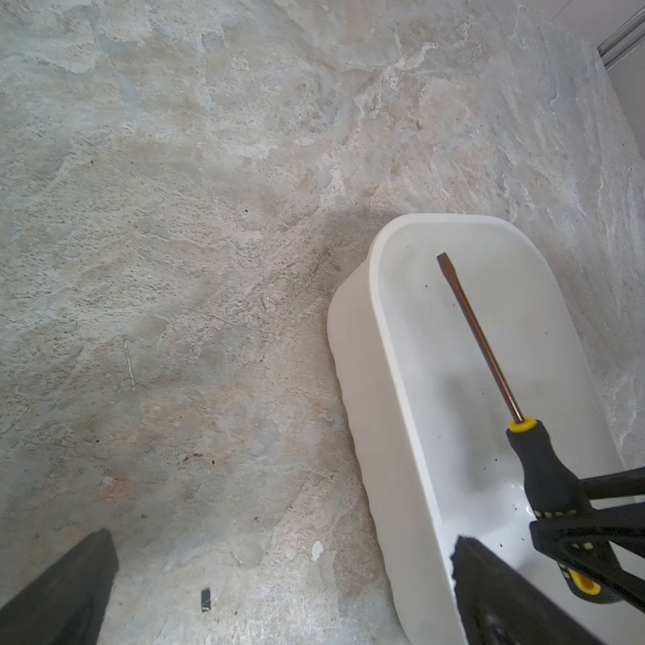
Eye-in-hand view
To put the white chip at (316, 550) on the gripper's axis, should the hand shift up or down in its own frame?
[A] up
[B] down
B

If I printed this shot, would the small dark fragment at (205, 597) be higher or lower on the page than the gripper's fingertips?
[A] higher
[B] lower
B

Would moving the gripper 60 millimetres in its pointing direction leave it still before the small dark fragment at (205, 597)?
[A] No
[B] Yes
A

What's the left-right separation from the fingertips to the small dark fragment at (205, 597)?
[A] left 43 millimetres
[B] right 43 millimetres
A

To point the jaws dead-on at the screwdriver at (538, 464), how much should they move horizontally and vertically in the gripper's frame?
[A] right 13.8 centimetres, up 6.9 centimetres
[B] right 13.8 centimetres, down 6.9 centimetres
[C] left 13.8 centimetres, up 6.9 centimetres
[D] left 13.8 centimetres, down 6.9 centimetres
B

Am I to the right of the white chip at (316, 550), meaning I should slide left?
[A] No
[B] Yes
A

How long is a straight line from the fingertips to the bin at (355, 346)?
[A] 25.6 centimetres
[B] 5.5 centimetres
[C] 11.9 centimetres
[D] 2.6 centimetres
C

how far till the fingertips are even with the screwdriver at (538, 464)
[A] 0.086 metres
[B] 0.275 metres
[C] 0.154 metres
A

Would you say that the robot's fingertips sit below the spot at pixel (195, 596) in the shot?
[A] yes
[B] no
B

